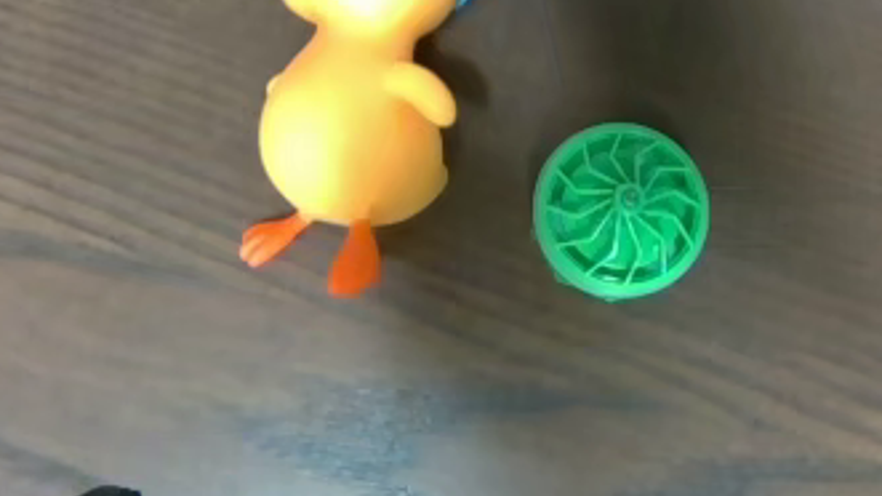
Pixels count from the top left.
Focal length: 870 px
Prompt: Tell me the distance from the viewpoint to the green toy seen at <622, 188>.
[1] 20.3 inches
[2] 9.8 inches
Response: 2

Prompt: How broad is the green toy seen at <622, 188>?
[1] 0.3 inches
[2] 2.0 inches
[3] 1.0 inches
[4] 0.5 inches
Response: 2

